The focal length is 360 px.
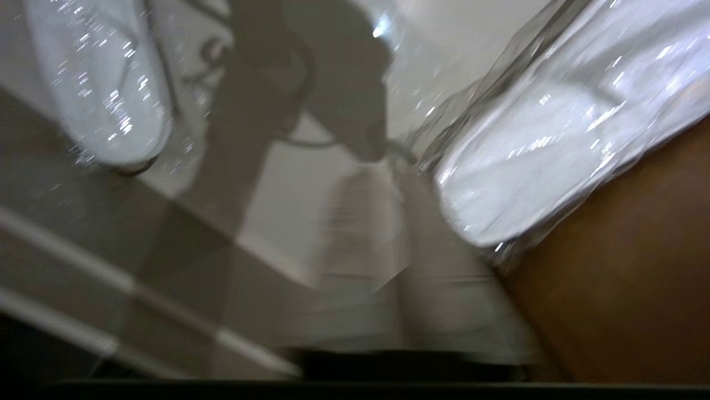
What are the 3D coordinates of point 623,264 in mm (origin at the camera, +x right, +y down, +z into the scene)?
(177, 42, 235)

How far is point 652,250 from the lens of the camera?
0.228 m

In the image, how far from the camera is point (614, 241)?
249 millimetres

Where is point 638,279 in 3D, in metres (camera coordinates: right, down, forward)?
(0.178, 0.050, 0.224)

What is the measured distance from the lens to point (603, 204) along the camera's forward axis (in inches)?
10.58

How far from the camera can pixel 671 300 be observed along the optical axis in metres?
0.205

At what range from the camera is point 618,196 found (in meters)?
0.265

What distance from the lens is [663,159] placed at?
0.257m

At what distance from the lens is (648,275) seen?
8.71 inches

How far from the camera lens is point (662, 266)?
0.218 m

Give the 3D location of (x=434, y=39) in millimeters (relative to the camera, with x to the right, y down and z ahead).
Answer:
(50, -102, 229)

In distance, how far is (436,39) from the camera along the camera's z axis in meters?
0.228
